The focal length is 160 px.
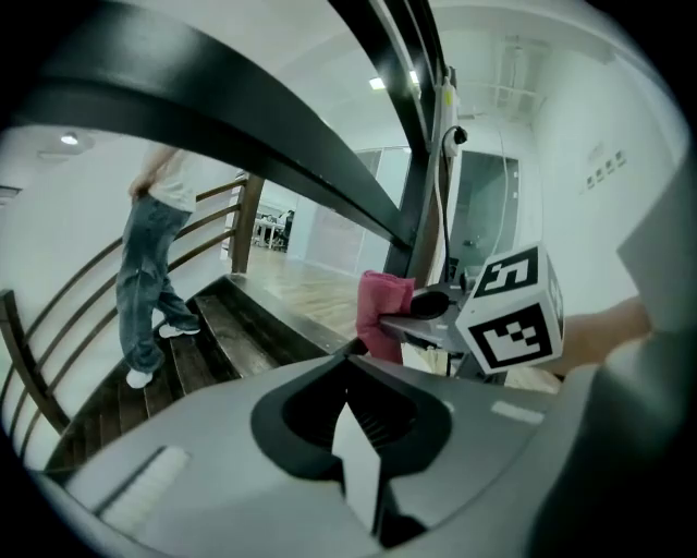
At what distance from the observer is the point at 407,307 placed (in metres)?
0.194

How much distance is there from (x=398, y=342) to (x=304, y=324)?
0.548 meters

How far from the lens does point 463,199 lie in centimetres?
186.2

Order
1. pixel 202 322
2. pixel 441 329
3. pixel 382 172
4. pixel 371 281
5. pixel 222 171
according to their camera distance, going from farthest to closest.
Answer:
pixel 382 172
pixel 222 171
pixel 202 322
pixel 371 281
pixel 441 329

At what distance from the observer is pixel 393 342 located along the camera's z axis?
21.8 cm

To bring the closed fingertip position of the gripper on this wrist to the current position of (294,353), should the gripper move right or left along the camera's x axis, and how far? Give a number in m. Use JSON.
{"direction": "left", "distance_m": 0.216}

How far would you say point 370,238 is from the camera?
7.911ft

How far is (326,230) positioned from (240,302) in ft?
7.249

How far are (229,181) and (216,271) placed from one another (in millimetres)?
685

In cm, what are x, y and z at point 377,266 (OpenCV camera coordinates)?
(47.7, -16.0, 236.5)

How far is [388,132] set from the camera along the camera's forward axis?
215.5 cm

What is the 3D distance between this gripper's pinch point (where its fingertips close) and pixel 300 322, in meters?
0.641

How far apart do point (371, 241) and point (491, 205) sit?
5.899 feet

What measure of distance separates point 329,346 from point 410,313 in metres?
0.464

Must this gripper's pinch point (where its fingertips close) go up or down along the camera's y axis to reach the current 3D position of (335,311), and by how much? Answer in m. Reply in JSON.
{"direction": "down", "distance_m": 0.141}

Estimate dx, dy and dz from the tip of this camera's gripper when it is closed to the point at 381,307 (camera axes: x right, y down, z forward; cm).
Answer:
(3.9, -1.4, 9.5)

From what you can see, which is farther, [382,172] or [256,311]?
[382,172]

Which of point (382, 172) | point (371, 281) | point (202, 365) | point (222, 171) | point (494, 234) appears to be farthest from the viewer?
point (382, 172)

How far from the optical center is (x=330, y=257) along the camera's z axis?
2.773m

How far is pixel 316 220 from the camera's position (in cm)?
291.9

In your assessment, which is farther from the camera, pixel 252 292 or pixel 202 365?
pixel 252 292

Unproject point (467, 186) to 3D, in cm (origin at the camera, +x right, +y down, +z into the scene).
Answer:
(171.1, -126.0, 180.3)

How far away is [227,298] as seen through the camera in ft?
3.114

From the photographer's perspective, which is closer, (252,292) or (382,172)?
(252,292)

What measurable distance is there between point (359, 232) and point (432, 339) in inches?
98.20

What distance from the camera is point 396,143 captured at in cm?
211.7

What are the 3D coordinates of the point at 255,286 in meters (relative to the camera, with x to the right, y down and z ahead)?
(-0.578, 0.057, 0.991)
